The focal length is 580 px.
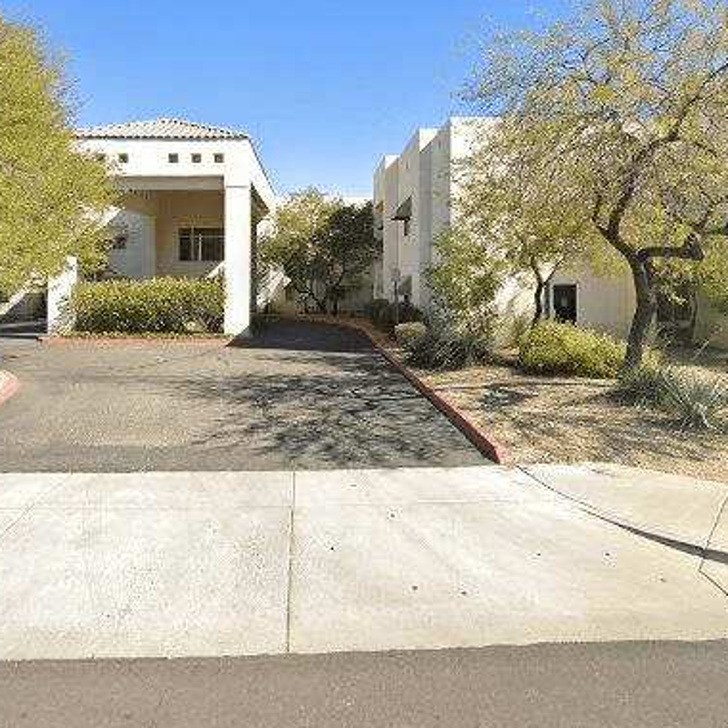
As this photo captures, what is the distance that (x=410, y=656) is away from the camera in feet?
12.3

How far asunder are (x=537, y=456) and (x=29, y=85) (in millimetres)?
11735

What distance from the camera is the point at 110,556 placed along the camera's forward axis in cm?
483

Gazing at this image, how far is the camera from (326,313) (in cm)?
3224

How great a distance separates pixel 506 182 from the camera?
10.2 m

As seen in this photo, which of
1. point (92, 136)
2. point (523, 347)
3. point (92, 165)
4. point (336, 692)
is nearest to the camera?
point (336, 692)

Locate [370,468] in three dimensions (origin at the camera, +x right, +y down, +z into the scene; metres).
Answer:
(0.06, 1.16, 7.10)

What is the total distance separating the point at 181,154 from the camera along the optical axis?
65.2 ft

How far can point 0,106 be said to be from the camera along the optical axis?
10.4 metres

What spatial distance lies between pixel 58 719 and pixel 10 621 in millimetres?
1087

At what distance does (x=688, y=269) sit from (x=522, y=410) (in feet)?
20.8

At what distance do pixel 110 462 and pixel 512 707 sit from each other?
537 centimetres

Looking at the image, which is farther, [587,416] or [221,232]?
[221,232]

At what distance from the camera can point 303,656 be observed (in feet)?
12.2

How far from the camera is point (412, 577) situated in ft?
15.2

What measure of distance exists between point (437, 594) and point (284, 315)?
2779 cm

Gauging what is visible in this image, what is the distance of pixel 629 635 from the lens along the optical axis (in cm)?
402

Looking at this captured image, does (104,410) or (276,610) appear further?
(104,410)

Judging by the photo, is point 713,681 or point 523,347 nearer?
point 713,681

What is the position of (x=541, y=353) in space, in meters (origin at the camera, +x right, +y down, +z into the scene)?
(3.67, -0.31, 12.39)

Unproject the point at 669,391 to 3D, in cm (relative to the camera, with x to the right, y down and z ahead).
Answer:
(452, 33, 899)

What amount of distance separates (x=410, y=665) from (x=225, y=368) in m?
10.8

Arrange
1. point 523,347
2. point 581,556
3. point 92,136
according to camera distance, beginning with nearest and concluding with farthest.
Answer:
point 581,556
point 523,347
point 92,136
